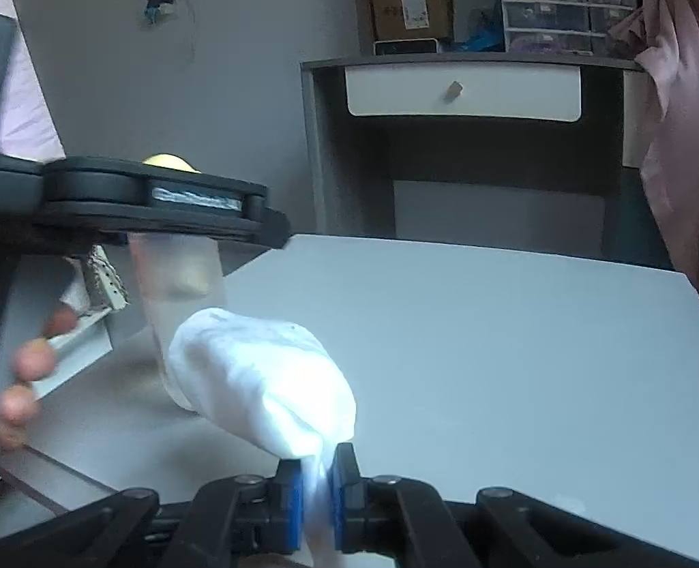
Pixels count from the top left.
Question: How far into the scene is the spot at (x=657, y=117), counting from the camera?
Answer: Depth: 0.852 m.

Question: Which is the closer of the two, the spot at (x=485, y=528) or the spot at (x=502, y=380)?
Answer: Closer: the spot at (x=485, y=528)

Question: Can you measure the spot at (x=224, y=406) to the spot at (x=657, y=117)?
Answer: Straight line: 1.048 m.

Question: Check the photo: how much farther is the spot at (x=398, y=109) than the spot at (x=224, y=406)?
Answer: by 1.029 m

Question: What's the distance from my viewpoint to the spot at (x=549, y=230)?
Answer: About 1.604 m from the camera.

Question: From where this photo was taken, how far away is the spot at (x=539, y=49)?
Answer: It's 1.196 m away.

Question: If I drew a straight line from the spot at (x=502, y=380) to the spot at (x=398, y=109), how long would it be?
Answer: They're about 1.002 m apart.

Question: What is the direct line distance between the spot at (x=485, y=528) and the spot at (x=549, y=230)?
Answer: Best guess: 1.674 m.

